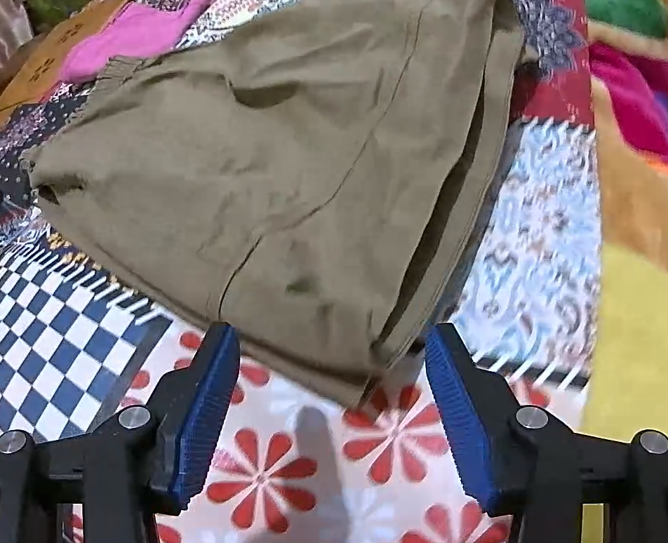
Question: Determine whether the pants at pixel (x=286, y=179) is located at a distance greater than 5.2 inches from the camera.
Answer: yes

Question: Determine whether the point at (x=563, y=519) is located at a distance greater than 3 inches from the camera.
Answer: no

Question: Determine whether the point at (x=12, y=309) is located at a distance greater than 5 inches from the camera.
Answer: yes

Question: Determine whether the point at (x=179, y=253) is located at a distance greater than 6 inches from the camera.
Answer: yes

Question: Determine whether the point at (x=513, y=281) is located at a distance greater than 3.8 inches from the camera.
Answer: yes

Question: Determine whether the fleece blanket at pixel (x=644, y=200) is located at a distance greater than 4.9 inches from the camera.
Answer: yes

